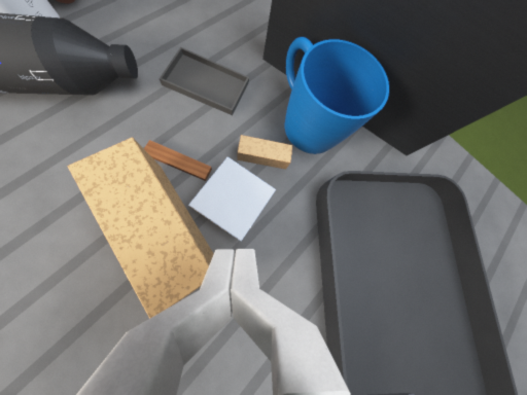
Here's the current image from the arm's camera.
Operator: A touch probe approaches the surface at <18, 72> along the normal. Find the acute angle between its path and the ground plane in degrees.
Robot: 21
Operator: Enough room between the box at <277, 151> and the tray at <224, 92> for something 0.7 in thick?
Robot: Yes.
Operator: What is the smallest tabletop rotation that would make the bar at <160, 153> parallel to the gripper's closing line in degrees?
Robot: 23
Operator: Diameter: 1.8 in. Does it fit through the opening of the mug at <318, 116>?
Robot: Yes.
